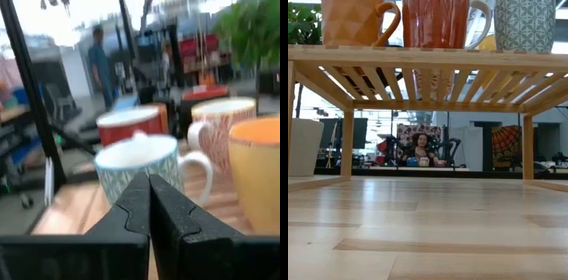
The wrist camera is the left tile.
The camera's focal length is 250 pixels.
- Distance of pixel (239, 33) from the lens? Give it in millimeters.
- The camera is separated from pixel (239, 33) by 655 millimeters.
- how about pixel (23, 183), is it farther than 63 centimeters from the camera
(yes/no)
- Yes
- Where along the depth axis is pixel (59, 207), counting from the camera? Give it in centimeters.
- Relative to the camera, pixel (59, 207) sits at a depth of 77.7 centimeters.
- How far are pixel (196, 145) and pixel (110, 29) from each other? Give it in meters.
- Taking depth into account, pixel (196, 145) and pixel (110, 29) are 4.123 meters apart.
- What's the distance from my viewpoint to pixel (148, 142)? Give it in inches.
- The distance from the camera to pixel (148, 142) is 11.0 inches.
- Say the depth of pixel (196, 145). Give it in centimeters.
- The distance between the lens and pixel (196, 145) is 33.7 centimeters.
